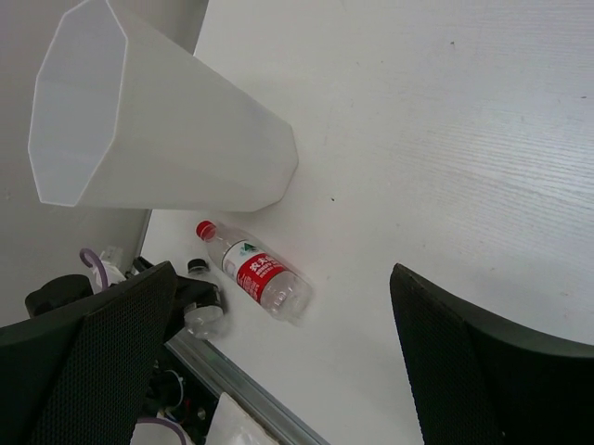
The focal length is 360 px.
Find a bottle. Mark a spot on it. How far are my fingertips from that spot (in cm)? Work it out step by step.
Where the fingertips would meet: pixel (281, 268), depth ≈ 14.9 cm
Bottle: pixel (281, 292), depth ≈ 48.4 cm
Ahead = object depth - fingertip depth = 48.4 - 14.9 = 33.5 cm
Right of the fingertips ≈ -1.4 cm
Down from the fingertips ≈ 6.9 cm
Distance = √(ahead² + right² + down²) = √(33.5² + (-1.4)² + 6.9²) = 34.2 cm
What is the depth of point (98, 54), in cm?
42.5
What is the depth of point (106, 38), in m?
0.406
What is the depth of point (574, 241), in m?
0.344
